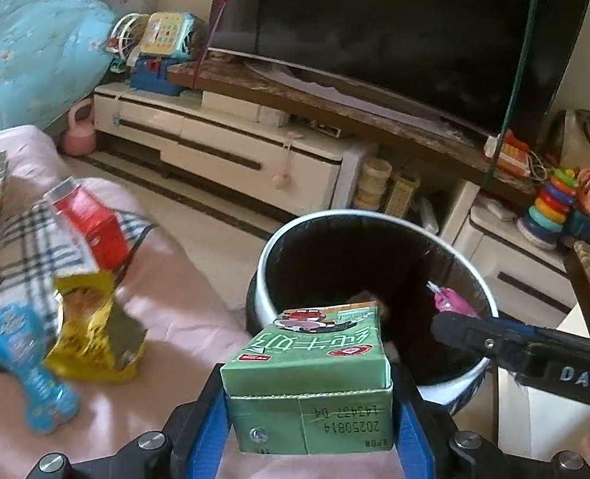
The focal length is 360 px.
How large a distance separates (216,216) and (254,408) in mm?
1131

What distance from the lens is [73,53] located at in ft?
3.825

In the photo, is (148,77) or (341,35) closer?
(341,35)

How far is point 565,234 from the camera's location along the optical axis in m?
0.894

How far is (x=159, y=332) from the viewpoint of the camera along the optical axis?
22.0 centimetres

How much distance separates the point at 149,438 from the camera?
7.3cm

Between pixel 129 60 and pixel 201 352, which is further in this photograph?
pixel 129 60

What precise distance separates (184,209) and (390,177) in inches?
26.90

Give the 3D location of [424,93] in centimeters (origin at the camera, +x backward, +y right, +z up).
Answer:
(-102.7, 39.7, 47.0)

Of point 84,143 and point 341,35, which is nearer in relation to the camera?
point 341,35

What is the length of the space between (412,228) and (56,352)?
313mm

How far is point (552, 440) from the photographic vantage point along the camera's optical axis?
0.550 meters

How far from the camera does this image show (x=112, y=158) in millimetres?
1415

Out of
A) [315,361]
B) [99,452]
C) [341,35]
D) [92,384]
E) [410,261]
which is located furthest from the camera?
[341,35]

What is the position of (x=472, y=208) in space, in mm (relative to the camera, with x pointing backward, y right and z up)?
(-1005, 533, 104)

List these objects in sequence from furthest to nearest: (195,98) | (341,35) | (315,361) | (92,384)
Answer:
(195,98), (341,35), (92,384), (315,361)

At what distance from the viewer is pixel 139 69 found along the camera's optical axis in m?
1.272

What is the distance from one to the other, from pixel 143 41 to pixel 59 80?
380 mm

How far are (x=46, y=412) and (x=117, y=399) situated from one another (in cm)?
4.6

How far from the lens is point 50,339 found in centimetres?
19.5

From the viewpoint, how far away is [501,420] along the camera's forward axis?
2.201 feet

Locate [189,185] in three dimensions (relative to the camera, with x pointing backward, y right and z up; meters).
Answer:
(-1.307, -0.390, 0.205)

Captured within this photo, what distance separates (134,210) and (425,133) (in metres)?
0.904
